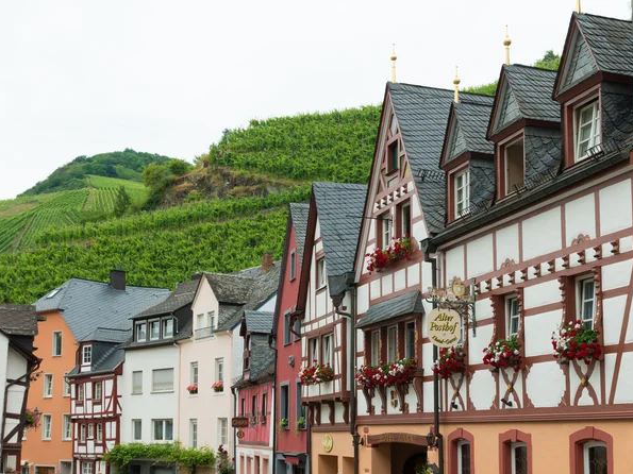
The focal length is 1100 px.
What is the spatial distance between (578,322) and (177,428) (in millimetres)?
33943

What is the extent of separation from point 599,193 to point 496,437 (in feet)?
16.5

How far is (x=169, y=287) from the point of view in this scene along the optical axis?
256 feet

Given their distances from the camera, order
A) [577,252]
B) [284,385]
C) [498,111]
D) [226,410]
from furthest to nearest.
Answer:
[226,410] > [284,385] > [498,111] > [577,252]

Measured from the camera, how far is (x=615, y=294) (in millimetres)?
15119

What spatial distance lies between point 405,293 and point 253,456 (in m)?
16.5

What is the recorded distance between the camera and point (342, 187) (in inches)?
1185

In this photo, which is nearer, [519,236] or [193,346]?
[519,236]

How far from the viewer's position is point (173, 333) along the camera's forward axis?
48434 mm

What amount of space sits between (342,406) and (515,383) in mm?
9325

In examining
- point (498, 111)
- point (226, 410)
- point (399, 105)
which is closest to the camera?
point (498, 111)

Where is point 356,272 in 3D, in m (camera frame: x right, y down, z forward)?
(0.96, 0.84, 26.03)

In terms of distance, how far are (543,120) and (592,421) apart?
5.20 m

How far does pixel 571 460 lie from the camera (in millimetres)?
16002

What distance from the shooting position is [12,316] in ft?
121

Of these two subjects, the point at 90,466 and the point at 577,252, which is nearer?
the point at 577,252

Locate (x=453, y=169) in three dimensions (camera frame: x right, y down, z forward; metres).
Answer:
(2.64, -1.30, 21.14)

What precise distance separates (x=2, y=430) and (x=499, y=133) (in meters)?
21.7

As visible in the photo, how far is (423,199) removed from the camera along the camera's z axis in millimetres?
22267

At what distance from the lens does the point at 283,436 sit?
3334 cm

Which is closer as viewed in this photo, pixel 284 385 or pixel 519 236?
pixel 519 236

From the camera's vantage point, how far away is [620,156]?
48.2 feet

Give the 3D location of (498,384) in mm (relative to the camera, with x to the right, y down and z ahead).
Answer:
(3063, 2480, 18533)
